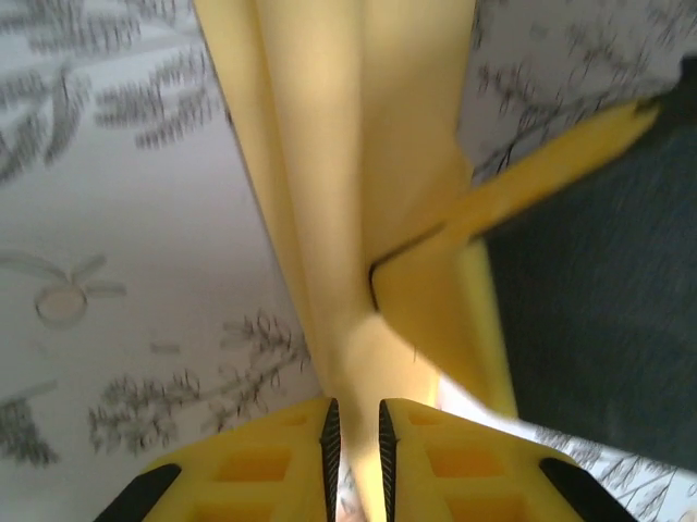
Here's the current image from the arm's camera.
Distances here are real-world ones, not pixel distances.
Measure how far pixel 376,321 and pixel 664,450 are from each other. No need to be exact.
I get 6cm.
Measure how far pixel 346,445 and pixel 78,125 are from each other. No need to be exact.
I get 9cm.
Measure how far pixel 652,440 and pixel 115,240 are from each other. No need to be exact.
I get 10cm.
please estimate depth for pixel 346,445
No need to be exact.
Close to 11cm.
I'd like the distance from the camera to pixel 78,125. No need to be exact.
8cm or so.
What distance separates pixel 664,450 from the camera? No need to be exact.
It's about 7cm away.
